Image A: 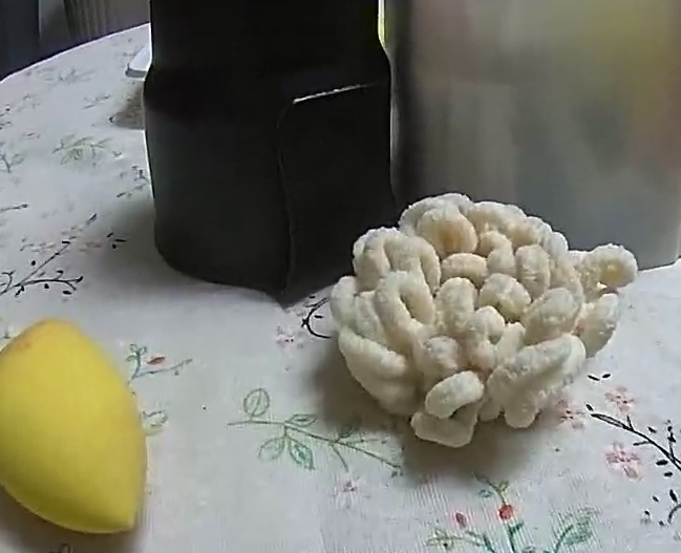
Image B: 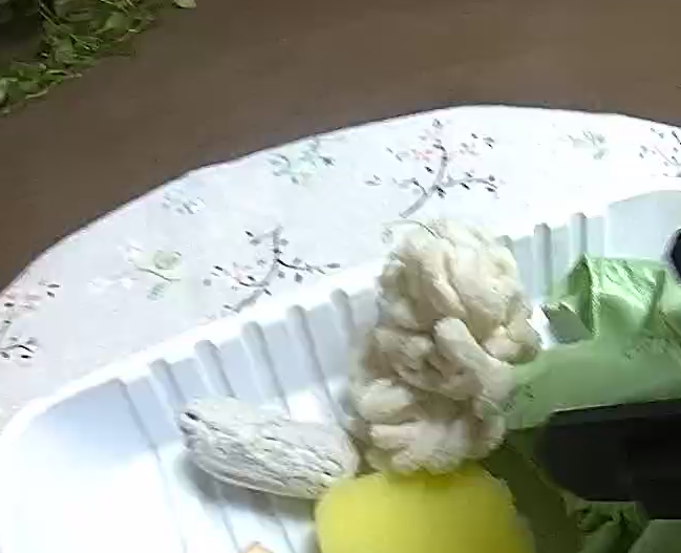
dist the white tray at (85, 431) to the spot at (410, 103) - 99.3 cm
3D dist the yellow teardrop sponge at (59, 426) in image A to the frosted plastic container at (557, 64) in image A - 15.2 cm
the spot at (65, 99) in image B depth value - 124.7 cm
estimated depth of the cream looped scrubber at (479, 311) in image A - 13.7 cm
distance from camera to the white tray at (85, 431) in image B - 19.3 cm
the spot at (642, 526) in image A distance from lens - 12.6 cm
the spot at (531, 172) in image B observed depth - 27.4 cm
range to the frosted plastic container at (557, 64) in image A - 16.7 cm
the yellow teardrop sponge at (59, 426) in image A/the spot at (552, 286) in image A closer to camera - the yellow teardrop sponge at (59, 426) in image A
